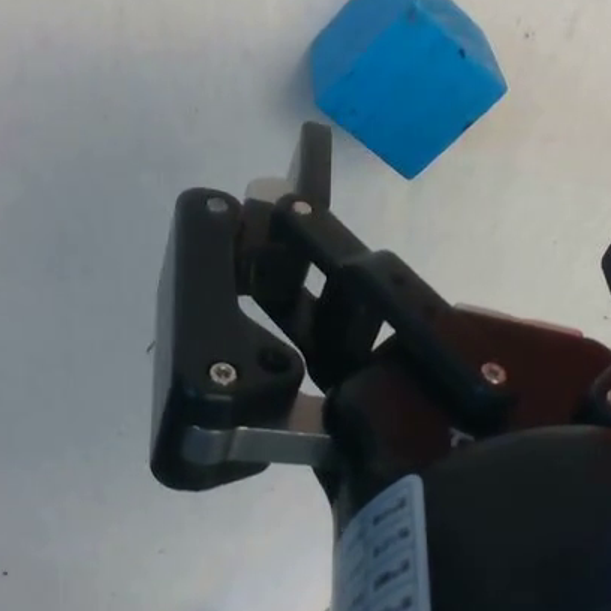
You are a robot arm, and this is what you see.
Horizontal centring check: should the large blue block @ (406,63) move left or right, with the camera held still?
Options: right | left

left

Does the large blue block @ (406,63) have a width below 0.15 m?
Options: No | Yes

Yes

